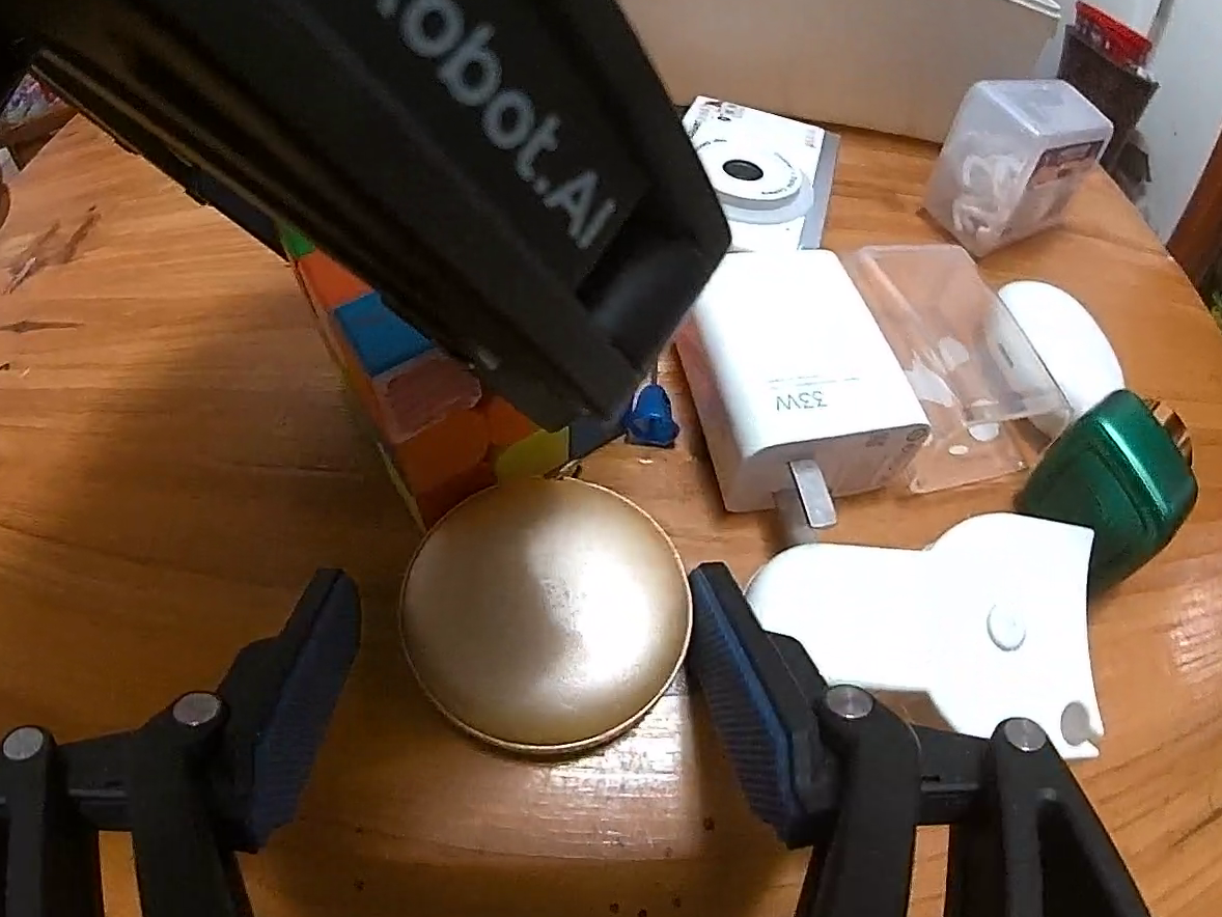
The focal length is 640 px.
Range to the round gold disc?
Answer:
106 mm.
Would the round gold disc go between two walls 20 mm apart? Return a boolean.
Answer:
False
